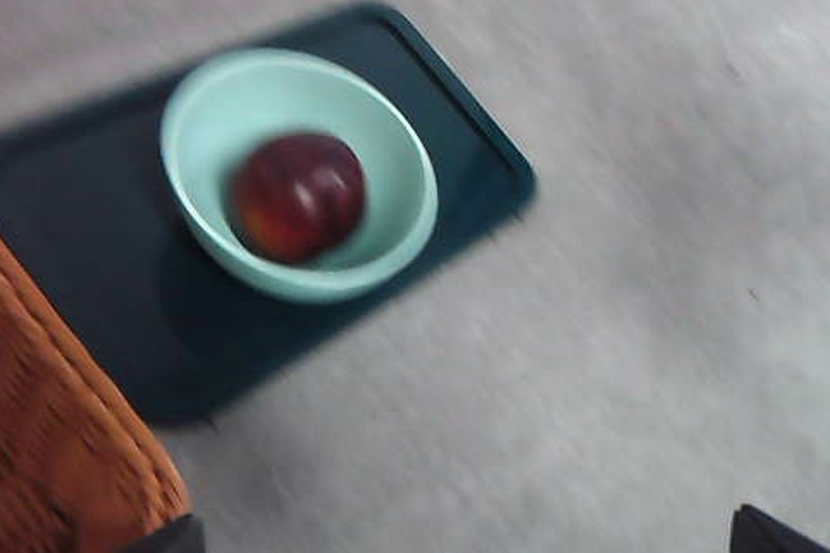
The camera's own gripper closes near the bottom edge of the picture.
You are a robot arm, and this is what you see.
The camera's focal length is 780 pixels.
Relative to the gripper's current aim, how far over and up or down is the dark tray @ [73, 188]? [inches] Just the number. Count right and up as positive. (-7.5, +0.4)
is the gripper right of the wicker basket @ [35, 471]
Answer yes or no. Yes
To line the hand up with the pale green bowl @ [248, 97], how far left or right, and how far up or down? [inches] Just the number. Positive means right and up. (-4.3, +2.0)
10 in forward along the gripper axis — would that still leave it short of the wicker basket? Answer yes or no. No
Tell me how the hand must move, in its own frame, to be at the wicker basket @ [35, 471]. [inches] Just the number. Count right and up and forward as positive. (-6.8, -3.3, +6.6)
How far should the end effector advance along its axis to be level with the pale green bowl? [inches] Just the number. 11.6
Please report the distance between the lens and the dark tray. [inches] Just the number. 14.7
